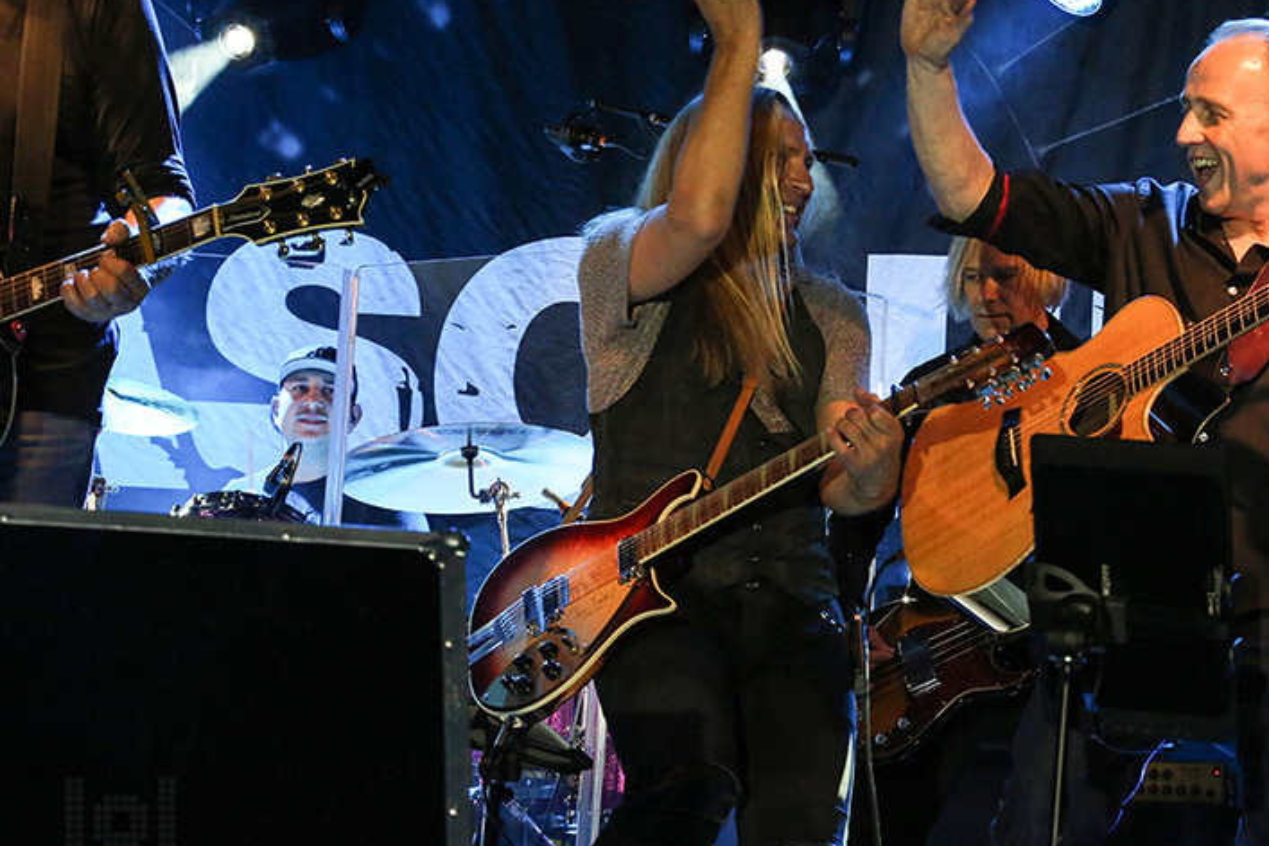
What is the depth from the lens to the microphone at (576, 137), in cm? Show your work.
Edges: (551, 142), (595, 114)
Actual span across the line of sight ≈ 19.0 cm
Span in pixels = √((595 − 551)² + (142 − 114)²) = 52 px
Focal length ≈ 1700 px
Depth = focal length × actual span / span in pixels = 1700 × 19.0 / 52 = 621.2 cm
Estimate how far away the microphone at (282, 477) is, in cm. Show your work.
Edges: (300, 443), (272, 509)
Actual span across the line of sight ≈ 26.6 cm
Span in pixels = √((300 − 272)² + (509 − 443)²) = 72 px
Depth = focal length × actual span / span in pixels = 1700 × 26.6 / 72 = 628.1 cm
